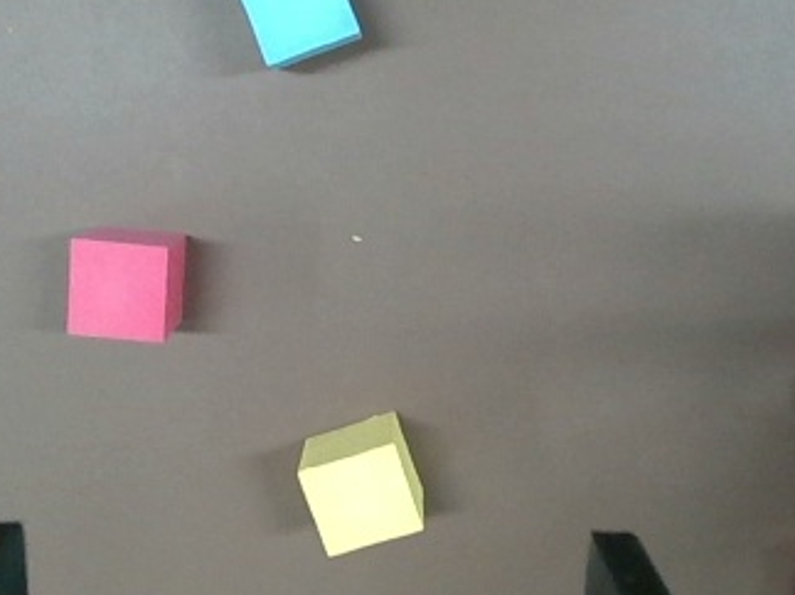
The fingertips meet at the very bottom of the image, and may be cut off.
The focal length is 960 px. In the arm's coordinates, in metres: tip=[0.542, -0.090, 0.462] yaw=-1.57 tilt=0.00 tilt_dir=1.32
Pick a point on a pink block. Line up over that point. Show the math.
Pink block: at (126, 274)
Where the gripper would land: (353, 254)
Error right in the image ≈ -0.135 m
Error up in the image ≈ -0.002 m
Image right, in the arm's axes = (cos(yaw), sin(yaw)) = (cos(-1.57), sin(-1.57)) = (0.001, -1.000)
Image up, in the arm's axes = (-sin(yaw), cos(yaw)) = (1.000, 0.001)
Move = error right · image right + error up · image up = -0.135 · (0.001, -1.000) + (-0.002) · (1.000, 0.001) = (-0.002, 0.135) m
Goal = tip + move = (0.542, -0.090) + (-0.002, 0.135) = (0.540, 0.045) m
Distance to move = √((-0.002)² + 0.135²) = 0.135 m
Already lined up (within 0.02 m)? 0.135 ≥ 0.02, so no
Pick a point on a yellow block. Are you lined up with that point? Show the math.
Yellow block: at (363, 488)
Where the gripper would land: (353, 254)
Error right in the image ≈ 0.004 m
Error up in the image ≈ -0.137 m
Image right, in the arm's axes = (cos(yaw), sin(yaw)) = (cos(-1.57), sin(-1.57)) = (0.001, -1.000)
Image up, in the arm's axes = (-sin(yaw), cos(yaw)) = (1.000, 0.001)
Move = error right · image right + error up · image up = 0.004 · (0.001, -1.000) + (-0.137) · (1.000, 0.001) = (-0.137, -0.004) m
Goal = tip + move = (0.542, -0.090) + (-0.137, -0.004) = (0.405, -0.094) m
Distance to move = √((-0.137)² + (-0.004)²) = 0.137 m
Lined up (within 0.02 m)? 0.137 ≥ 0.02, so no
